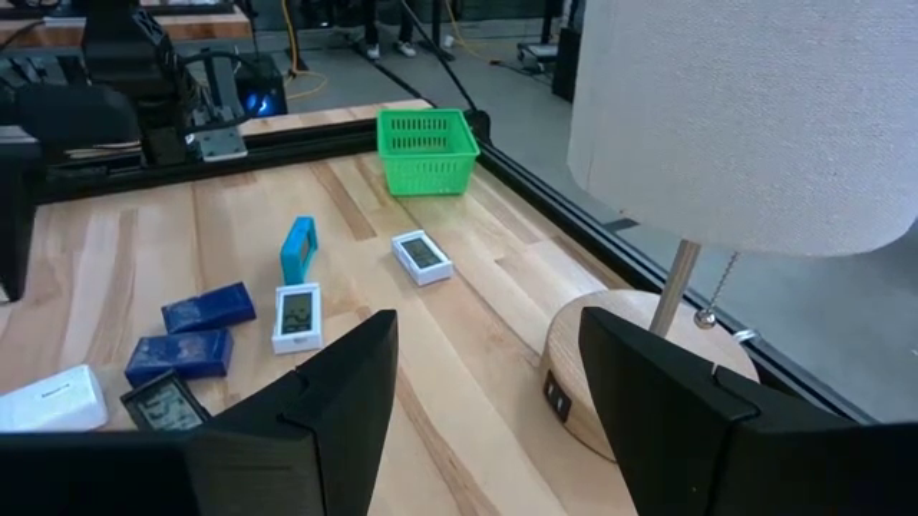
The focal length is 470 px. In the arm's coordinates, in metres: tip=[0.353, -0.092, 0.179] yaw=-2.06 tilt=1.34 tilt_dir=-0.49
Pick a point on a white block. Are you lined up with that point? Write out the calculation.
White block: pixel (53, 399)
Where the gripper would land if lowered straight down: below the image
Offset right in the image ≈ -0.252 m
Offset up in the image ≈ 0.101 m
Image right, in the arm's axes = (cos(yaw), sin(yaw)) = (cos(-2.06), sin(-2.06)) = (-0.470, -0.883)
Image up, in the arm's axes = (-sin(yaw), cos(yaw)) = (0.883, -0.470)
Move = offset right × image right + offset up × image up = -0.252 × (-0.470, -0.883) + 0.101 × (0.883, -0.470) = (0.208, 0.175) m
New position = tip + move = (0.353, -0.092) + (0.208, 0.175) = (0.561, 0.083) m
Distance to move = √(0.208² + 0.175²) = 0.272 m
Lined up (within 0.02 m)? 0.272 ≥ 0.02, so no
